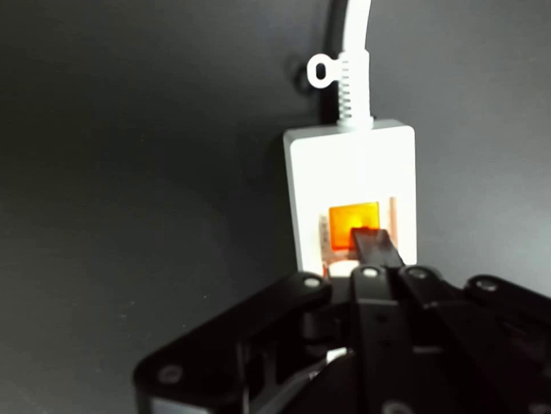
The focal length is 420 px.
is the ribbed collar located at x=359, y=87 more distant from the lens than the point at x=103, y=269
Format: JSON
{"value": false}
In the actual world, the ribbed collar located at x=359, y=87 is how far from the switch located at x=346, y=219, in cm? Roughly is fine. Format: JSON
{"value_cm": 5}
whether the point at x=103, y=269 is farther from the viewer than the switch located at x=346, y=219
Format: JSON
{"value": true}
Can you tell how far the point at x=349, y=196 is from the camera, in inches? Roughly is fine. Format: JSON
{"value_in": 7}
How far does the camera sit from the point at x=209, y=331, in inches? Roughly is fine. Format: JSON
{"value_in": 4}
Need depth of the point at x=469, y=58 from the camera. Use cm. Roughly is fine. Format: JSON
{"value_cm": 19}
